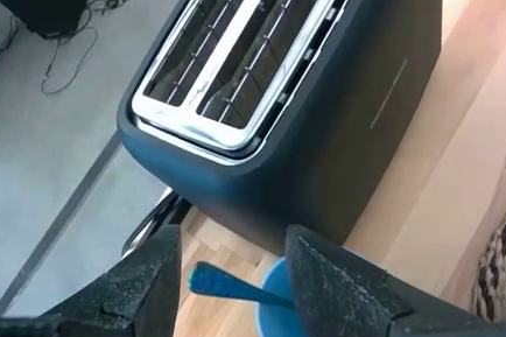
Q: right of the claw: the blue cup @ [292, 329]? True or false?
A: True
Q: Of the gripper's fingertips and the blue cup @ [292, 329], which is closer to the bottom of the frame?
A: The blue cup @ [292, 329]
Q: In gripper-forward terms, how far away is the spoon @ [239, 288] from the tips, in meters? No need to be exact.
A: ~0.09m
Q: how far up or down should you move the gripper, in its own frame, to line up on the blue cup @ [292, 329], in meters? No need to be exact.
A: 0.12m down
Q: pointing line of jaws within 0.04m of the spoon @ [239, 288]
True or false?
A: False
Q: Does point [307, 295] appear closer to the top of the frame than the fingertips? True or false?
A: False
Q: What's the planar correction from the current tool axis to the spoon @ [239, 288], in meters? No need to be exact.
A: 0.01m right and 0.08m down
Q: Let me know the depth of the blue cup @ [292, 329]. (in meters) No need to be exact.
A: ~0.24m
